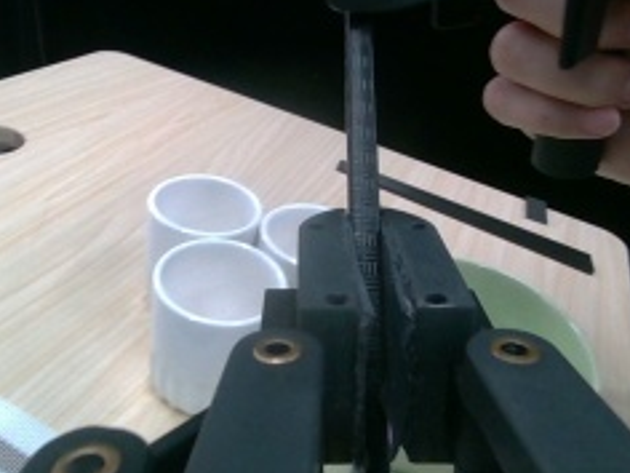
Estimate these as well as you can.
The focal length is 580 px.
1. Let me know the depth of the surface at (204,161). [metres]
0.501 m.
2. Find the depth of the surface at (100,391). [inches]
11.4 in.
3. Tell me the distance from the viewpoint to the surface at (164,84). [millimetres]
618 mm.
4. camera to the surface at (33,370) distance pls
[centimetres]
29.0 cm.
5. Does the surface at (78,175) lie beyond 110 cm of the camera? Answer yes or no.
No.
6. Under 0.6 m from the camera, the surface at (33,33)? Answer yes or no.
No.
